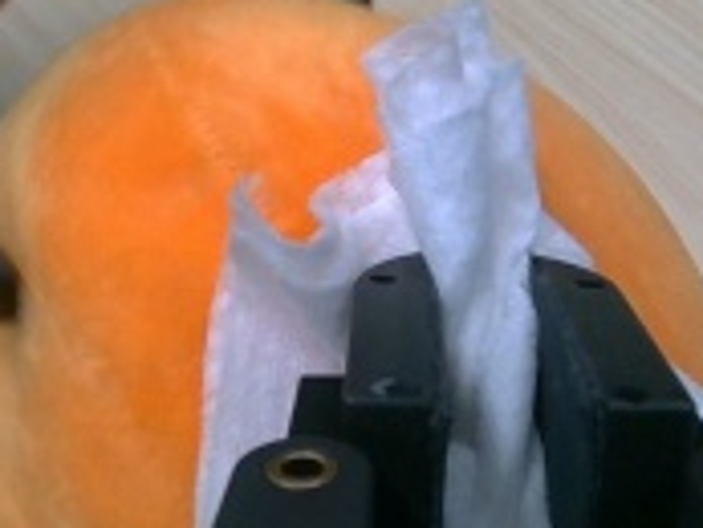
**How far into the scene is the spot at pixel column 34, row 270, counting from the camera?**
Roughly 13 cm.

**How far off is the spot at pixel column 640, row 10 from whoever took this picture?**
29 cm from the camera.

**Compare the depth of the spot at pixel column 461, row 473 and the spot at pixel column 335, row 205. Which is farther?**
Probably the spot at pixel column 335, row 205.

**Range to the spot at pixel column 518, row 217?**
Close to 10 cm.

**Let me know the depth of the spot at pixel column 465, row 387.**
Roughly 9 cm.

**Based on this photo, what's the distance between the spot at pixel column 34, row 270 and the spot at pixel column 461, row 473?**
I'd say 7 cm.

**What is the distance between the camera and the spot at pixel column 128, row 424?**
About 9 cm.

**Give me the direct distance from the spot at pixel column 465, row 387 to the spot at pixel column 335, row 205.**
Approximately 3 cm.

